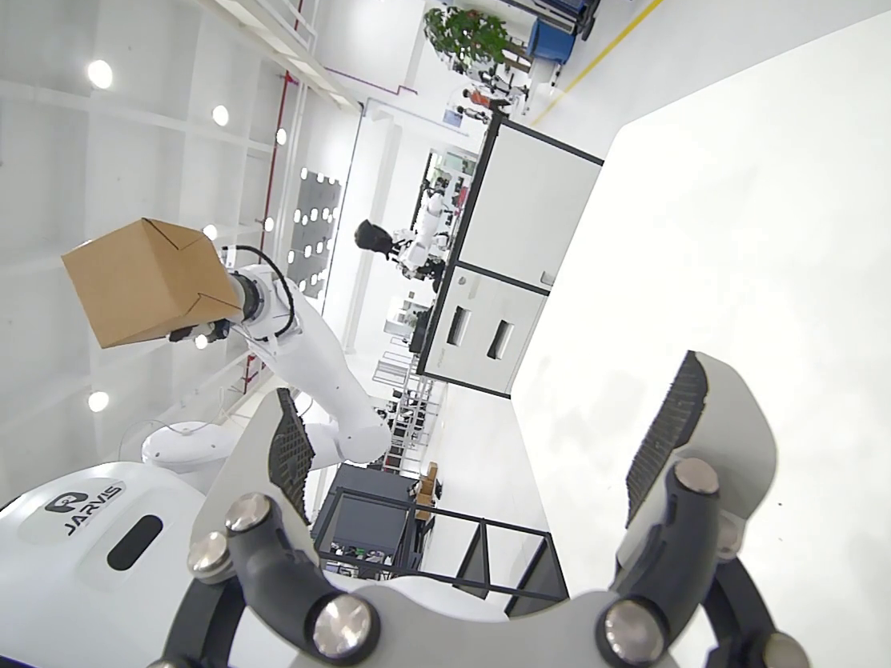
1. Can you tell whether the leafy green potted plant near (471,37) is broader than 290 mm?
yes
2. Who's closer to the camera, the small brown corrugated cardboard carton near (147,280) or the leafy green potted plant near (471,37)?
small brown corrugated cardboard carton
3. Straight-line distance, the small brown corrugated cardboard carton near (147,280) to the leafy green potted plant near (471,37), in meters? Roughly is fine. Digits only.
5.58
